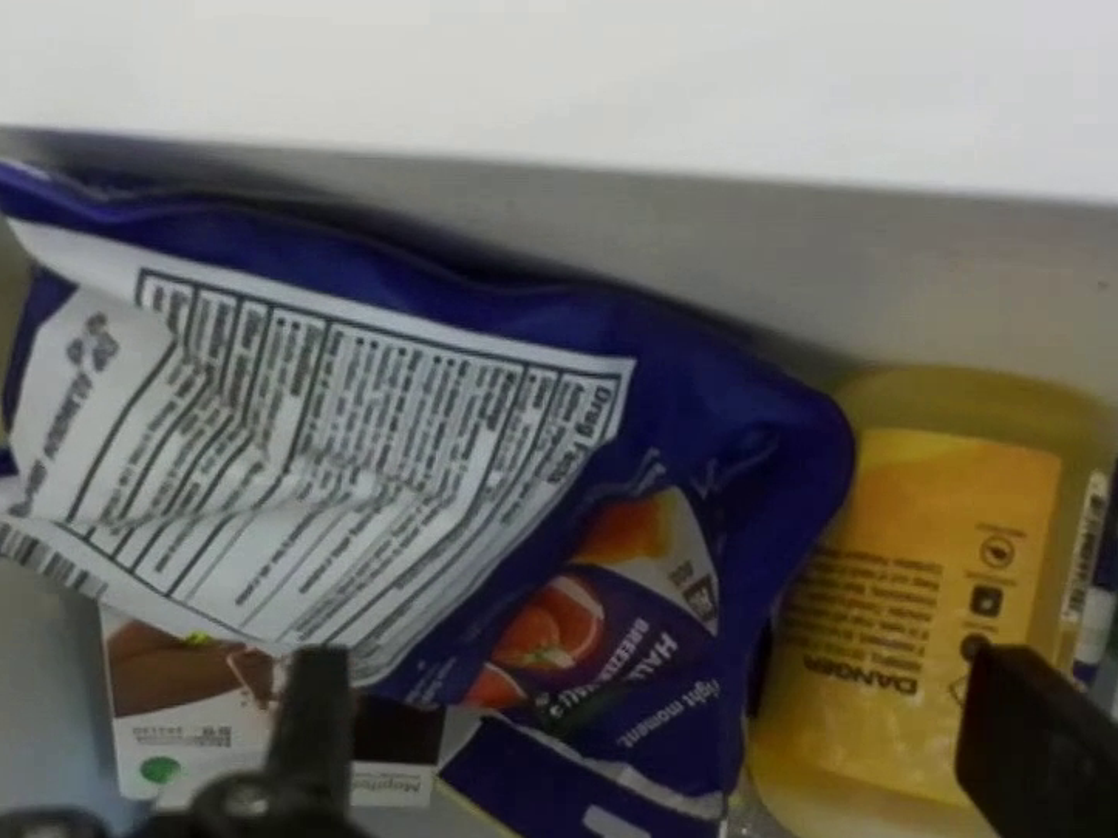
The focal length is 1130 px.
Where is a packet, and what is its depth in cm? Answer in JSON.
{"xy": [467, 473], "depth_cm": 19.1}
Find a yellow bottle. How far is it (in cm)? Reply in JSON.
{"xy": [948, 566], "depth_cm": 17.9}
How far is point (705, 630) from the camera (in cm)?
25.0
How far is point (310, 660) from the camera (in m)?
0.149
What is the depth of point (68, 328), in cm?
19.1
